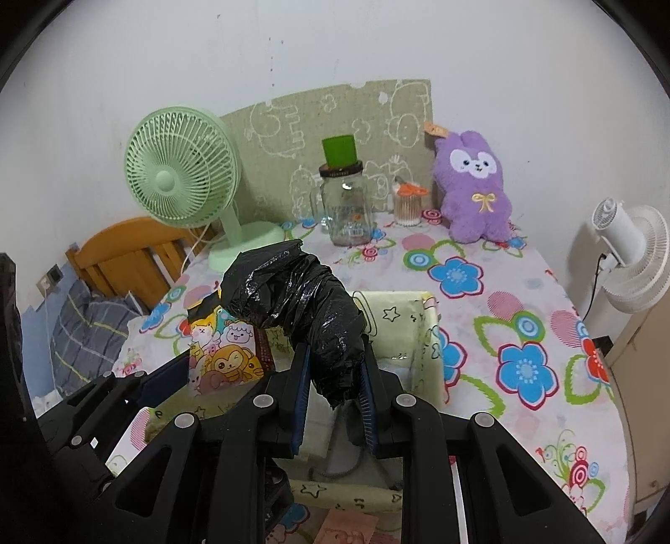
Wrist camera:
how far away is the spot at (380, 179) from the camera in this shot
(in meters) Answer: 0.502 m
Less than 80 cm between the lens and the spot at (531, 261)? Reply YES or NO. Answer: YES
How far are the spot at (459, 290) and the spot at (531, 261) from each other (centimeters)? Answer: 16.3 cm
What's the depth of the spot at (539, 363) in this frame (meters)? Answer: 0.207 m
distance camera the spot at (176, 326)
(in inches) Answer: 14.5 in
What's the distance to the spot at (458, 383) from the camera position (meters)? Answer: 0.222 m
